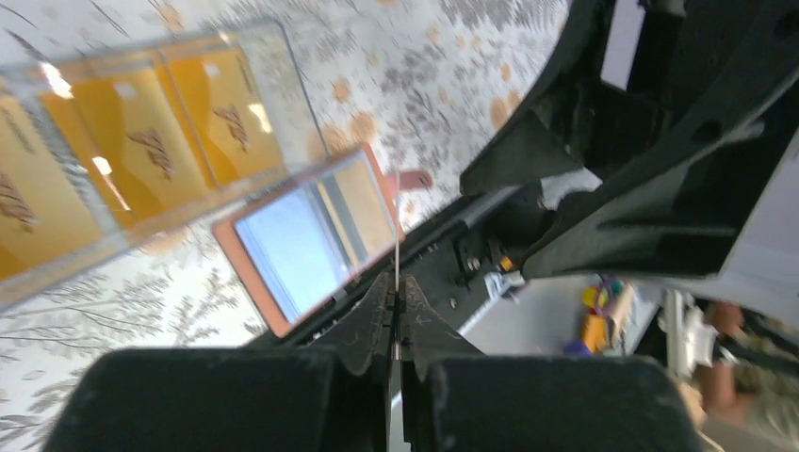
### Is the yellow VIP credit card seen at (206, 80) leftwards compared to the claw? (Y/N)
Y

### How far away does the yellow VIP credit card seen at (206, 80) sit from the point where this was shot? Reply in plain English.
The distance between the camera and the yellow VIP credit card seen at (206, 80) comes out to 278 mm.

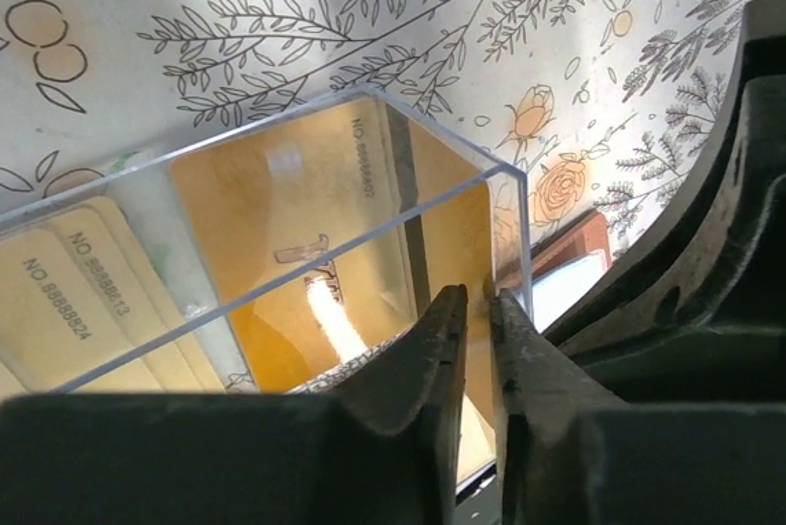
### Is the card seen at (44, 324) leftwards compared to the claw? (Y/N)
Y

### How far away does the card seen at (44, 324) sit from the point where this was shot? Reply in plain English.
The distance between the camera and the card seen at (44, 324) comes out to 134 mm.

